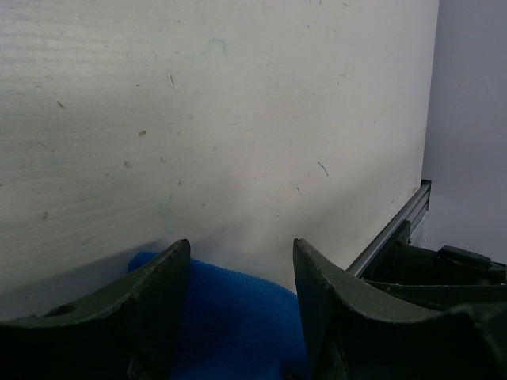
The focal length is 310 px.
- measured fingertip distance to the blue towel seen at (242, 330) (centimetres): 4.5
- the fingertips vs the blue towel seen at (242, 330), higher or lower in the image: higher
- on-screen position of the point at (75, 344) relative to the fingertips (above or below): below
